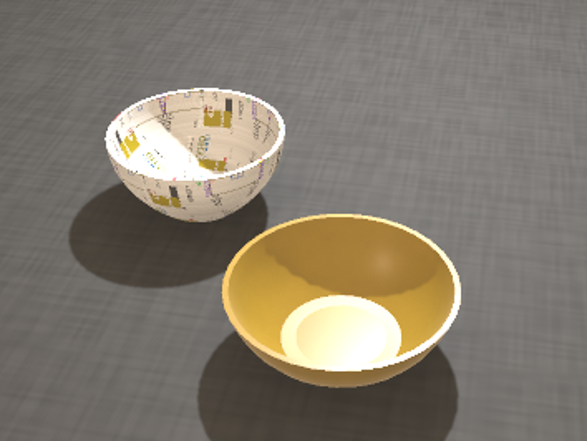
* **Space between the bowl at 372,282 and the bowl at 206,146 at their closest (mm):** 44 millimetres
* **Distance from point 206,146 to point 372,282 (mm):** 169 millimetres
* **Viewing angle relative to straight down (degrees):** 53 degrees
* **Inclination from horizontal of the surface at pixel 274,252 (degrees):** 64 degrees
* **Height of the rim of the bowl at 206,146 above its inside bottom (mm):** 48 millimetres
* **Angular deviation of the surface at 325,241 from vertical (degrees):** 27 degrees
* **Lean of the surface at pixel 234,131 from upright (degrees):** 29 degrees
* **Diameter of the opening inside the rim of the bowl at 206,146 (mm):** 102 millimetres
